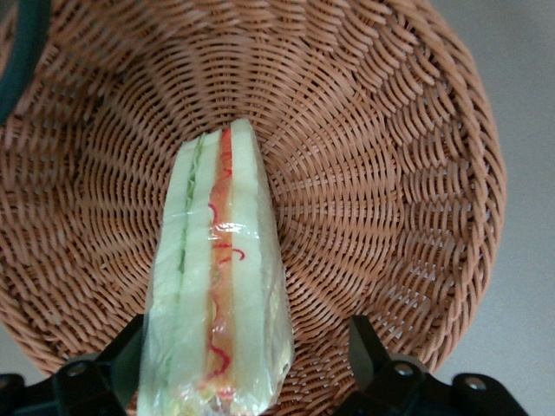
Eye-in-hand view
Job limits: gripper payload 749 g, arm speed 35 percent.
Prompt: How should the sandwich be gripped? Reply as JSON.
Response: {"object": "sandwich", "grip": "gentle, across the sides", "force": "low", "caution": "avoid squashing the soft bread or tearing the wrap"}

Prompt: how far away is the spot at pixel (41, 297) from the camera in this shot
Response: 20.6 centimeters.

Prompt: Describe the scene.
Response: A sandwich in clear plastic wrap sits in a round, brown woven basket on a plain grey surface. Two black gripper jaws reach in from the bottom of the view, one on each side of the sandwich.

Prompt: Which is farther away in this picture, the sandwich at (221, 287) or the spot at pixel (2, 172)?
Response: The spot at pixel (2, 172).

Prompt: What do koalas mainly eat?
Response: Koalas mainly eat eucalyptus leaves.

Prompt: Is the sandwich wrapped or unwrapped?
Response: Wrapped in clear plastic

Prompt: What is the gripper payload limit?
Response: The gripper payload limit is 749 g.

Prompt: distance camera the spot at pixel (395, 291)
Response: 21.4 centimeters.

